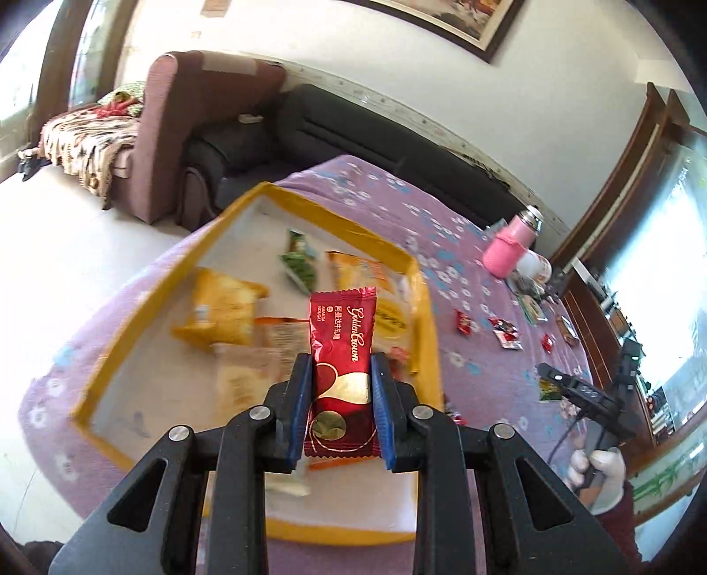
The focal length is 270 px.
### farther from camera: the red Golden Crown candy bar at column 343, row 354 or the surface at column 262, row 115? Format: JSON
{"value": "surface at column 262, row 115"}

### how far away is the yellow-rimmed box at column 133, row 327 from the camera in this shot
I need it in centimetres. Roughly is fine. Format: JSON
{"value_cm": 13}

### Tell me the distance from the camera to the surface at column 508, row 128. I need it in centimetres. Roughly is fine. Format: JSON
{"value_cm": 129}

